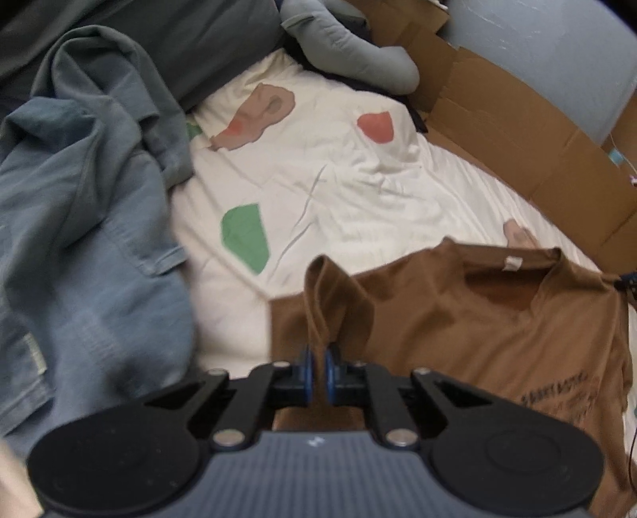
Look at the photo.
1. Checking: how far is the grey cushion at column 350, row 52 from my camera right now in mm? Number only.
356
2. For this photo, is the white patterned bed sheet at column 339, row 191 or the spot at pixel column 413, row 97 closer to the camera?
white patterned bed sheet at column 339, row 191
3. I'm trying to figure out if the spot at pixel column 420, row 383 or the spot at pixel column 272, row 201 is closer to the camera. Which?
spot at pixel column 420, row 383
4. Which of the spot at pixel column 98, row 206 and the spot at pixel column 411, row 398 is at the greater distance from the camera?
spot at pixel column 98, row 206
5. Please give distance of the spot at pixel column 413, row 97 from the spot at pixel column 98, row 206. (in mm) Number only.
646
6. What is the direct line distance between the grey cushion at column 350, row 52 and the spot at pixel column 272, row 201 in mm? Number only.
294
